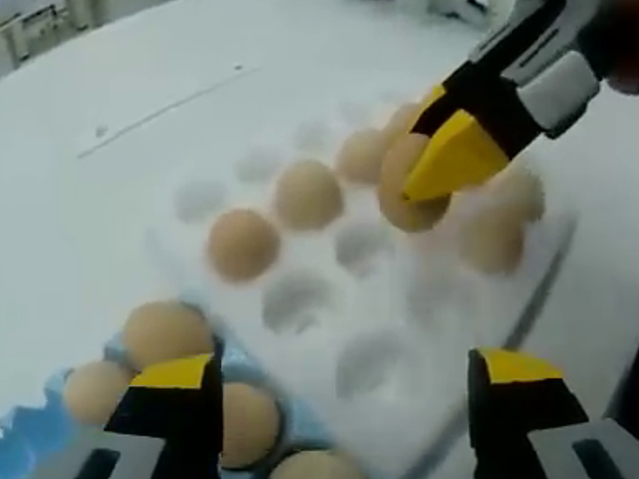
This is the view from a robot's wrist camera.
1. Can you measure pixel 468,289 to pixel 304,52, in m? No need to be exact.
0.42 metres
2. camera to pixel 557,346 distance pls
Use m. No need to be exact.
0.18 metres
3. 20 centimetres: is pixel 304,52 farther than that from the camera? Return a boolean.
true
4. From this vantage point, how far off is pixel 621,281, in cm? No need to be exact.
21 centimetres
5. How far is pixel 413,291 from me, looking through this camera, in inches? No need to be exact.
7 inches
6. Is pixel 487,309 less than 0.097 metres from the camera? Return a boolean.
false
